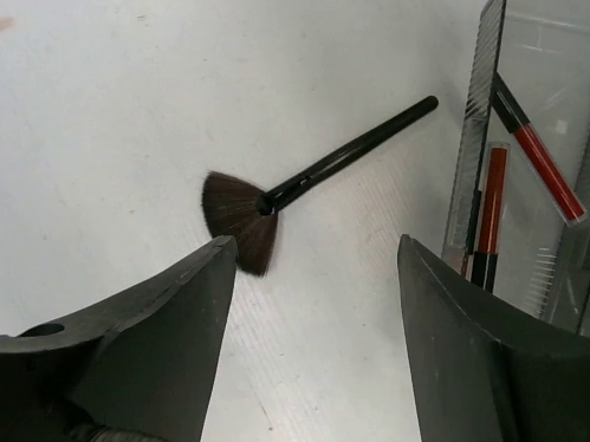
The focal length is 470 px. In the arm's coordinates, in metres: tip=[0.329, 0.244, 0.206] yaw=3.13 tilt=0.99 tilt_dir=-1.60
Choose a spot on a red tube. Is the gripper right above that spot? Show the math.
Red tube: pixel (545, 169)
Where the gripper would land: (321, 247)
Gap right in the picture ≈ 0.135 m
Gap up in the picture ≈ 0.048 m
Picture right, in the arm's axes = (cos(yaw), sin(yaw)) = (cos(3.13), sin(3.13)) = (-1.000, 0.012)
Picture up, in the arm's axes = (-sin(yaw), cos(yaw)) = (-0.012, -1.000)
Move = gap right · picture right + gap up · picture up = 0.135 · (-1.000, 0.012) + 0.048 · (-0.012, -1.000) = (-0.136, -0.046) m
Target = tip + move = (0.329, 0.244) + (-0.136, -0.046) = (0.193, 0.198) m
Distance to move = √((-0.136)² + (-0.046)²) = 0.144 m
Lined up (within 0.02 m)? 0.144 ≥ 0.02, so no
